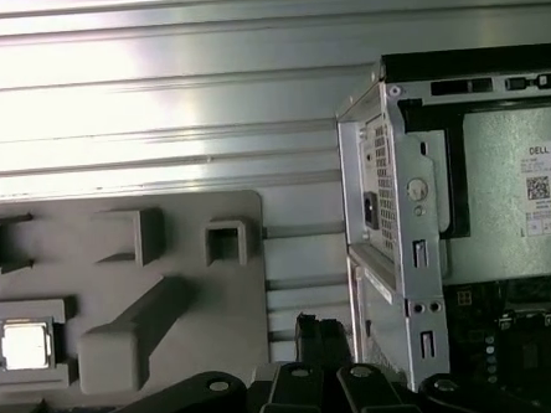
**What does the cpu located at (25, 345) measure across?**
Approximately 35 millimeters.

**Estimate how far from the lens the grey fixture located at (185, 249) is.**
Approximately 367 millimeters.

